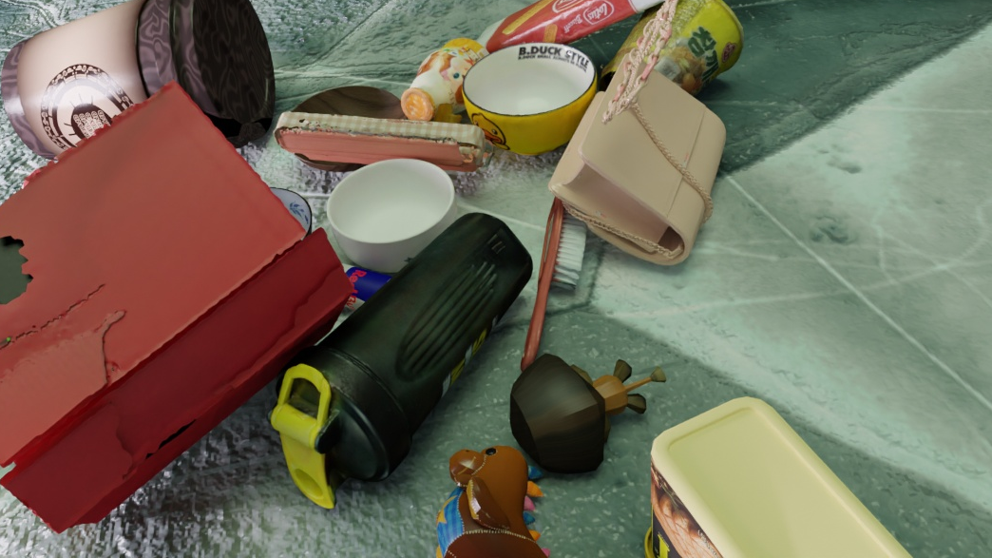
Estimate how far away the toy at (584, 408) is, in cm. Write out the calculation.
Edges: (515, 381), (664, 381)
True span parallel to the image plane ~ 9.4 cm
Span in the image = 664 - 515 = 149 px
Focal length ~ 870 px
Depth = focal length * true span / span in the image = 870 * 9.4 / 149 = 54.9 cm
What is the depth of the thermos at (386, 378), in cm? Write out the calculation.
Edges: (288, 469), (531, 259)
True span parallel to the image plane ~ 21.7 cm
Span in the image = sqrt((531 - 288)**2 + (469 - 259)**2) = 321 px
Depth = focal length * true span / span in the image = 870 * 21.7 / 321 = 58.8 cm
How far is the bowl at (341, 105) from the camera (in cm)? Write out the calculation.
Edges: (292, 110), (402, 110)
True span parallel to the image plane ~ 10.5 cm
Span in the image = 402 - 292 = 110 px
Depth = focal length * true span / span in the image = 870 * 10.5 / 110 = 83.0 cm
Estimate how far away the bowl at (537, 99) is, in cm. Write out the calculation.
Edges: (462, 93), (595, 93)
True span parallel to the image plane ~ 12.0 cm
Span in the image = 595 - 462 = 133 px
Depth = focal length * true span / span in the image = 870 * 12.0 / 133 = 78.5 cm
